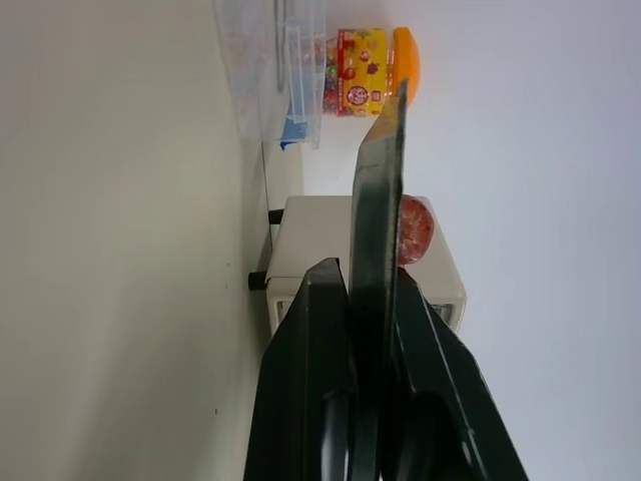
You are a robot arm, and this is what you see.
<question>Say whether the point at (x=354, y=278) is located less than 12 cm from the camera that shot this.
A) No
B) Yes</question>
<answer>B)</answer>
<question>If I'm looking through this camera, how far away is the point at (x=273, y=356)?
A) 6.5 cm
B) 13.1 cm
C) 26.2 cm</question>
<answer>A)</answer>
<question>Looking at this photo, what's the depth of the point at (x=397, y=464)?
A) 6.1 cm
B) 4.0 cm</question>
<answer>A)</answer>
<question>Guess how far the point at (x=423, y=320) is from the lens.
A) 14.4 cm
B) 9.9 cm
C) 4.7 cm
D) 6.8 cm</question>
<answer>D)</answer>
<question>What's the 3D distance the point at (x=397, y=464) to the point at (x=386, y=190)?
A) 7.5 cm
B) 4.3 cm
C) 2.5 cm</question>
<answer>B)</answer>
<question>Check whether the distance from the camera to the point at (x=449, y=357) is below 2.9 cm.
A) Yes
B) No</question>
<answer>B)</answer>
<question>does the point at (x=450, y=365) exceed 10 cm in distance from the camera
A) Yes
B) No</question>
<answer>B)</answer>
